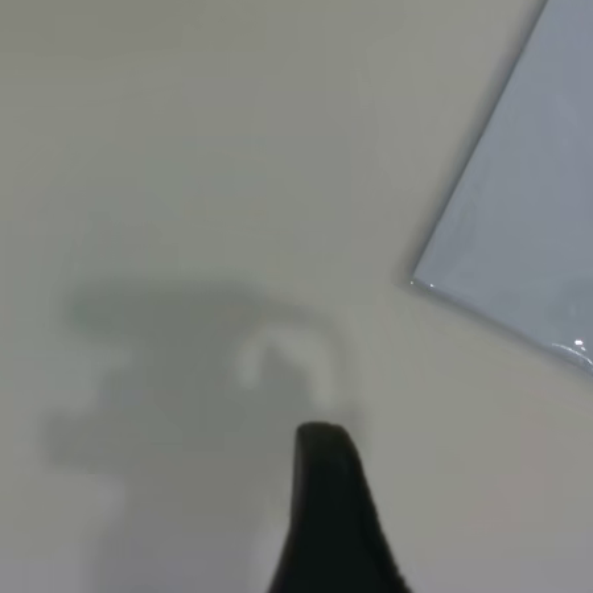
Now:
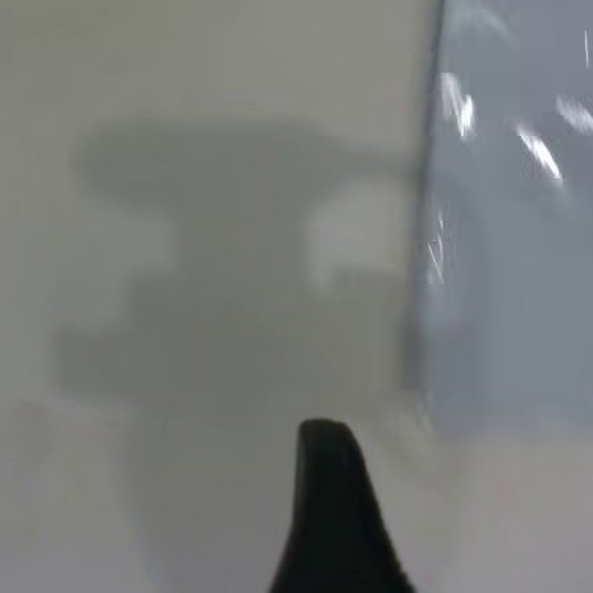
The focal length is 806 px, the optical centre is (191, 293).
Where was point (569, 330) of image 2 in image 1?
[526, 384]
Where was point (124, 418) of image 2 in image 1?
[178, 369]
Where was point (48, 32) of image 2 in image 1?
[200, 78]
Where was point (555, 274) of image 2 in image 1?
[523, 339]
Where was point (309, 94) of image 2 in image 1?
[374, 167]
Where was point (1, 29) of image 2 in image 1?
[168, 68]
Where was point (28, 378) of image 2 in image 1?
[114, 321]
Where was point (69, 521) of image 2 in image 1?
[114, 439]
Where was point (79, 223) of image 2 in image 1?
[184, 217]
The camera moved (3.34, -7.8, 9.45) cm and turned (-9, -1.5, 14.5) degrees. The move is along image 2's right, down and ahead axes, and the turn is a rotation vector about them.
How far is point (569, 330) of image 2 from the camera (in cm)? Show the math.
Same point in image 1: (526, 384)
Lens distortion: small
Without the rotation = (526, 384) rotated by (9, 1.5, -14.5) degrees = (548, 168)
Shift in y = 168 - 330 = -162 px
Pixels from centre = 168 - 293 = -125 px
Depth = (focal length * move down - pixels from centre * move ahead) / shift = (806 * (-7.8) - (-125) * 9.45) / (-162) = (-6286.8 - (-1181.25)) / (-162) = -5105.55 / (-162) = 31.5 cm
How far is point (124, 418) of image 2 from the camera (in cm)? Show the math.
Same point in image 1: (178, 369)
Lens distortion: small
Without the rotation = (178, 369) rotated by (9, 1.5, -14.5) degrees = (202, 242)
Shift in y = 242 - 418 = -176 px
Pixels from centre = 242 - 293 = -51 px
Depth = (focal length * move down - pixels from centre * move ahead) / shift = (806 * (-7.8) - (-51) * 9.45) / (-176) = (-6286.8 - (-481.95)) / (-176) = -5804.85 / (-176) = 33.0 cm
